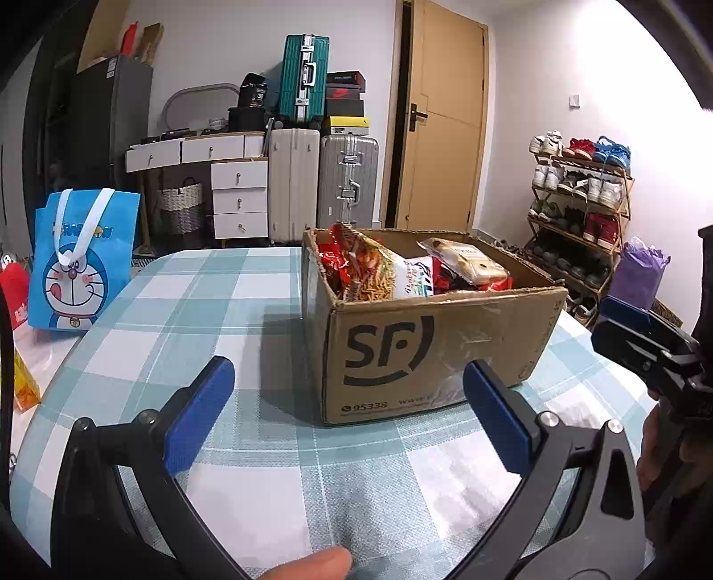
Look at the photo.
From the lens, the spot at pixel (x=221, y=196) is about 1.61 m away.
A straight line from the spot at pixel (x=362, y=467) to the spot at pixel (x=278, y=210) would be 1.75 m long.
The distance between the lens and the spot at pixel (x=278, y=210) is 1.74 m.
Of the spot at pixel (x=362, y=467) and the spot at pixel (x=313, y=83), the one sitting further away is the spot at pixel (x=313, y=83).
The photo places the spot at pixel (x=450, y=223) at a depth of 2.47 m.
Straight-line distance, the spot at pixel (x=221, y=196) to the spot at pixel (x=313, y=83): 0.96 m.
